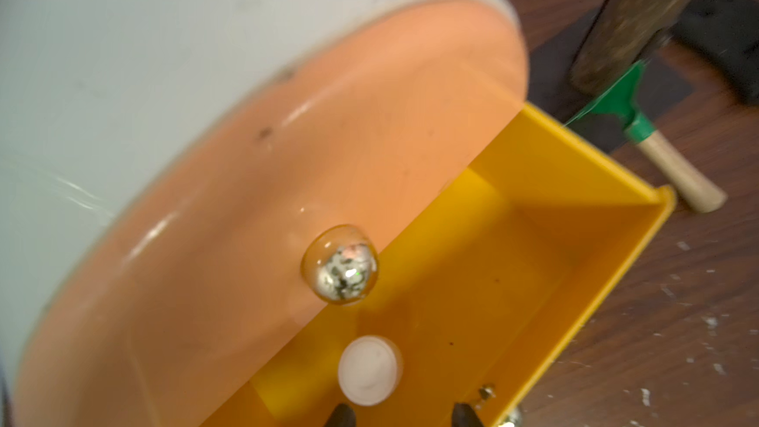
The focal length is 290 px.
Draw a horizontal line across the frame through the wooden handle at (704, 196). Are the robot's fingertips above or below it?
below
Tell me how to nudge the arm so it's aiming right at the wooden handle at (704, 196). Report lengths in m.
right 0.289, up 0.002
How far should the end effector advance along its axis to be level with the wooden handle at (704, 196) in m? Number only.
0.203
